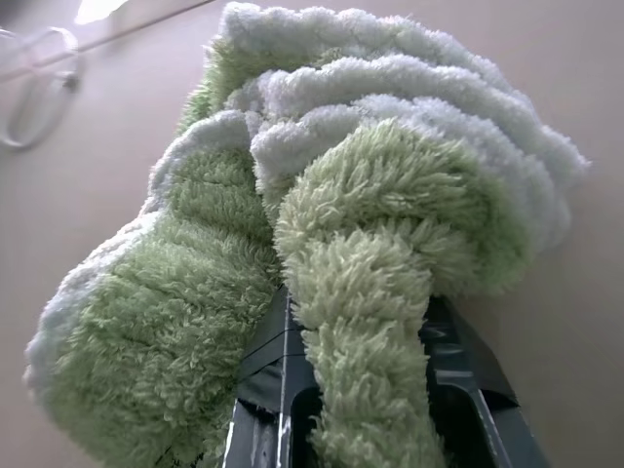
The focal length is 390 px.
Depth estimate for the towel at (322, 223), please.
Around 64 mm
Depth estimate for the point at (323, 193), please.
Around 65 mm
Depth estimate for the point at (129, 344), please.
Around 76 mm
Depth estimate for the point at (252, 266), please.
Around 91 mm
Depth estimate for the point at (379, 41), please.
Around 92 mm
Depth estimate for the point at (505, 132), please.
Around 77 mm
